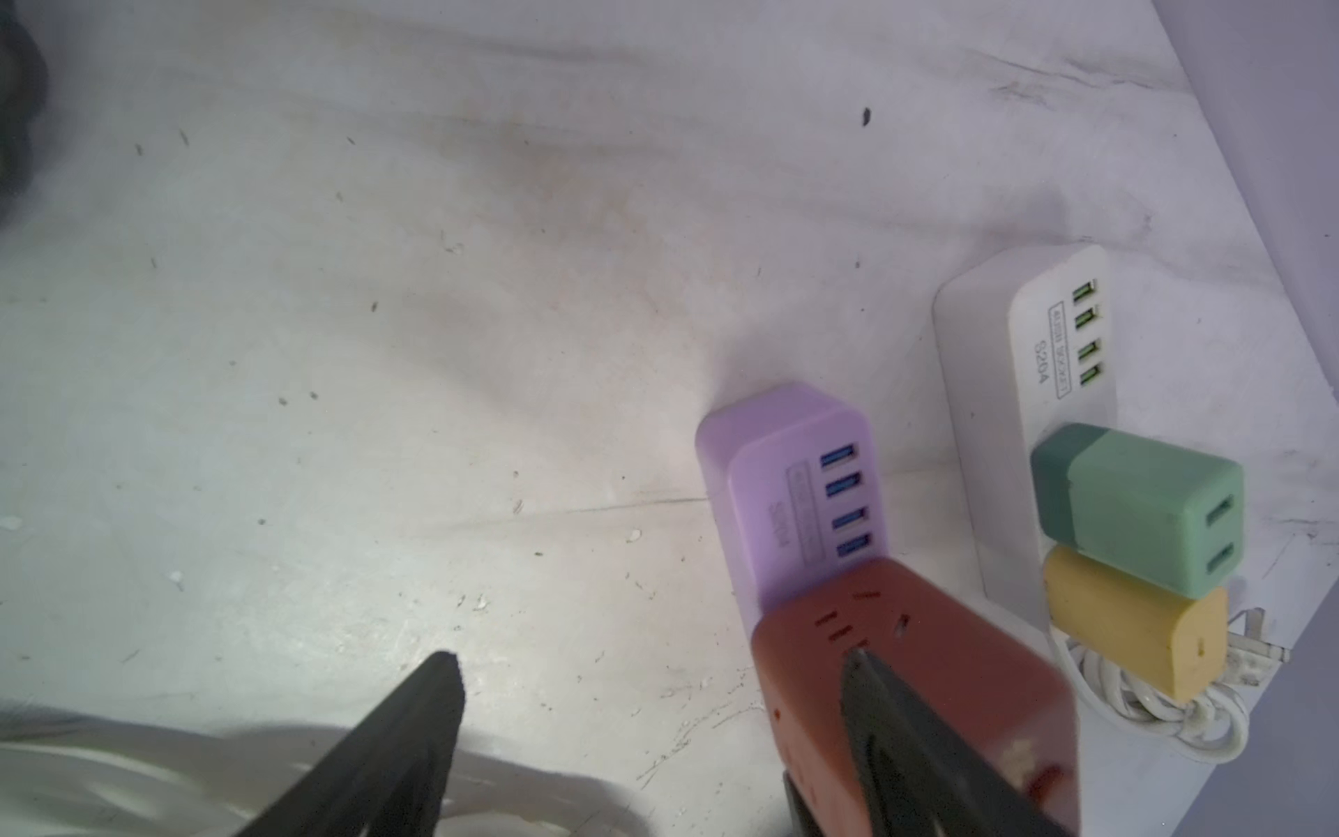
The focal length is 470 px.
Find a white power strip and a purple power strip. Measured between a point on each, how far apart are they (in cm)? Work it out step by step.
White power strip: pixel (978, 405), depth ≈ 19.1 cm
Purple power strip: pixel (783, 478), depth ≈ 14.4 cm
Gap across the image ≈ 9.4 cm
Depth gap = 19.1 - 14.4 = 4.7 cm
Straight-line distance = sqrt(gap across the image^2 + depth gap^2) = sqrt(9.4^2 + 4.7^2) = 10.5 cm
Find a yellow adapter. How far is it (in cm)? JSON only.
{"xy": [1130, 623], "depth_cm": 17.5}
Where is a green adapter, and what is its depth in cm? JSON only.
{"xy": [1137, 501], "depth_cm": 15.7}
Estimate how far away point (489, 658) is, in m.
0.158
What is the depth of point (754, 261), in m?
0.159
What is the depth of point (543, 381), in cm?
14.4
